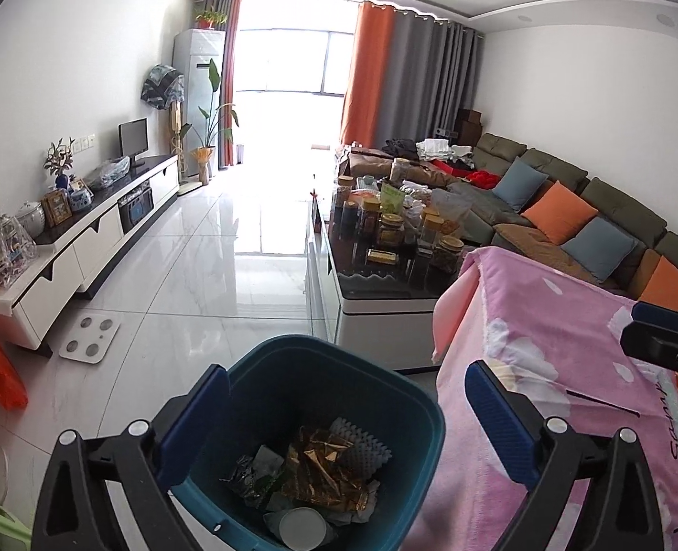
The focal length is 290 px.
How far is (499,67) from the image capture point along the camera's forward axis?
2.407 metres

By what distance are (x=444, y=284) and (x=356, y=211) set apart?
444 mm

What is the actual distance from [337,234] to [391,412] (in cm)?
89.9

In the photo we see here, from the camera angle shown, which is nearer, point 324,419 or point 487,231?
point 324,419

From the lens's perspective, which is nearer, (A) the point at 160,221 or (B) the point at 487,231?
(B) the point at 487,231

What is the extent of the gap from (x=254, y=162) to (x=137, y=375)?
337.0 cm

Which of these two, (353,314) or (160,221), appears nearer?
(353,314)

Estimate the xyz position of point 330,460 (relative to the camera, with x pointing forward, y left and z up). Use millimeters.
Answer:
(272, 10, -200)

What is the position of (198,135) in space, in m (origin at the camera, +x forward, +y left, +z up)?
(2.549, 1.471, 1.455)

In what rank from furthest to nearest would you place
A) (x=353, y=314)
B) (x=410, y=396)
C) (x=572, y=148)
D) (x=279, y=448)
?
(x=572, y=148) > (x=353, y=314) > (x=279, y=448) > (x=410, y=396)

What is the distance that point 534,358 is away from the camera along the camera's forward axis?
0.209 meters

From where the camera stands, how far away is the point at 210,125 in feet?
8.506

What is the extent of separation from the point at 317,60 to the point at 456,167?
2621mm

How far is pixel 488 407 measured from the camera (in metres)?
0.084

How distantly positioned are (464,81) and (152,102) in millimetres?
3525

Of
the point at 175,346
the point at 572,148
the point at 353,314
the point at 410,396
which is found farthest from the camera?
the point at 572,148

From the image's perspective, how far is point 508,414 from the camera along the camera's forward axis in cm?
7.0

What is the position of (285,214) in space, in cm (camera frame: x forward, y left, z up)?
(227.0, 42.5, 48.6)

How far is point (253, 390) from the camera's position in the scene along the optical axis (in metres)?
0.247

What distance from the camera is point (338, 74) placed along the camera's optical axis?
3505mm

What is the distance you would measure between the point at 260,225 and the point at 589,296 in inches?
79.15

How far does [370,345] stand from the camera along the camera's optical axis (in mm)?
890

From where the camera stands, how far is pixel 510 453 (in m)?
0.065
